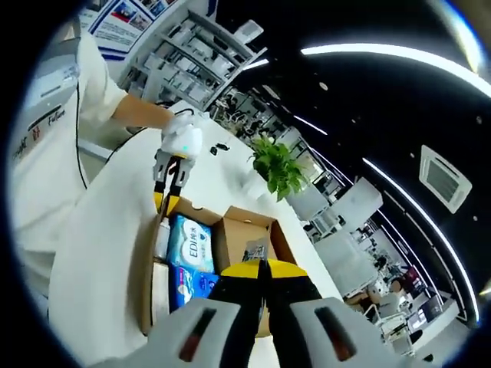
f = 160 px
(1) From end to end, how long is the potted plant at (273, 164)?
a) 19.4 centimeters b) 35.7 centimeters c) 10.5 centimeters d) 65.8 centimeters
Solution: b)
